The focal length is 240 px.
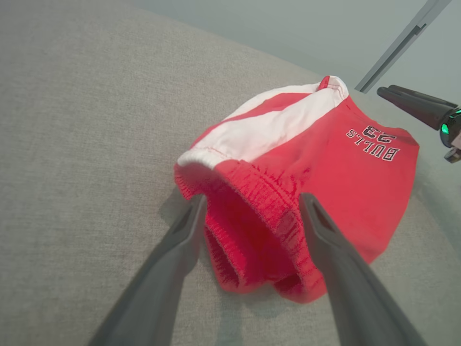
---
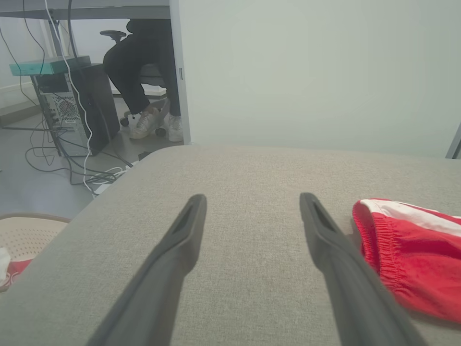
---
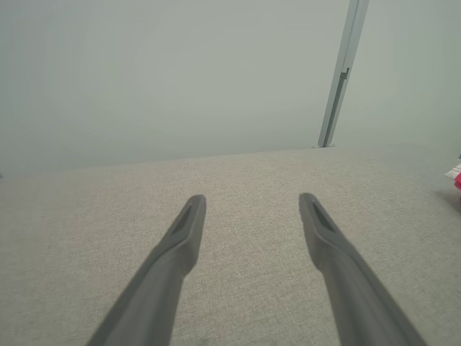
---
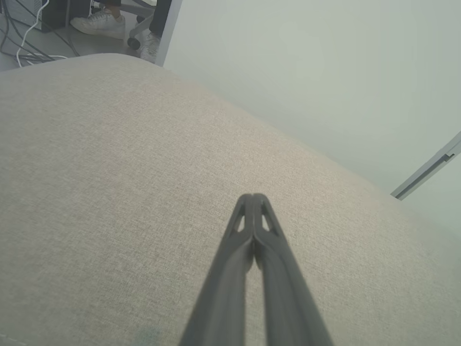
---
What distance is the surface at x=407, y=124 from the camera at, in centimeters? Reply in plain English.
The depth is 74.0 centimeters.

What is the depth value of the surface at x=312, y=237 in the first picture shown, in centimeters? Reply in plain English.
The surface at x=312, y=237 in the first picture shown sits about 8.1 centimeters away.

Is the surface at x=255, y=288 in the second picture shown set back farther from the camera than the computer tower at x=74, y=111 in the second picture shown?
No

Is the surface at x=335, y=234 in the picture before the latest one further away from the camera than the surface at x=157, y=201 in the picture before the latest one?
No

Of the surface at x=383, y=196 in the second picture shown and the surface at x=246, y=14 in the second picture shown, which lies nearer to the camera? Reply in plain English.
That's the surface at x=383, y=196 in the second picture shown.

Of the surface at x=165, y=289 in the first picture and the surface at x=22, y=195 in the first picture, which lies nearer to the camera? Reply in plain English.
The surface at x=165, y=289 in the first picture is closer to the camera.

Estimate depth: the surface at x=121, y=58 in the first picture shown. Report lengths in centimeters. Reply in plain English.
I'd estimate 23.2 centimeters.

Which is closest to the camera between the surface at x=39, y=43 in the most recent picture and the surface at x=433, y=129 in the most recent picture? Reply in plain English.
The surface at x=433, y=129 in the most recent picture, it seems.

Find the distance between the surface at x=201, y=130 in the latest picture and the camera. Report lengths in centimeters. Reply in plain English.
About 35.4 centimeters.

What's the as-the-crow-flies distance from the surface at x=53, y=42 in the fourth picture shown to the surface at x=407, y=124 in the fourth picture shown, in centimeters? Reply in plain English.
It comes to 161.9 centimeters.

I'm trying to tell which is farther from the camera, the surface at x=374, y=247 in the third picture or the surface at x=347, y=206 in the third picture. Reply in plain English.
The surface at x=347, y=206 in the third picture, I'd say.

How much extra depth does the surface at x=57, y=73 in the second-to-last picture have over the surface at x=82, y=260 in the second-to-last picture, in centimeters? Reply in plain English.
Roughly 36.4 centimeters farther from the camera.

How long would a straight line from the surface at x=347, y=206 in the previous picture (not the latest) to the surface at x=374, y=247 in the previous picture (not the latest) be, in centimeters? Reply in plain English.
Somewhere around 6.7 centimeters.

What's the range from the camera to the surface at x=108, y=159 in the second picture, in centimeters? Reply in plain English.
Roughly 152.0 centimeters from the viewpoint.

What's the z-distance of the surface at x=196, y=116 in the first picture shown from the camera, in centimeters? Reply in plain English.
I'd estimate 21.8 centimeters.

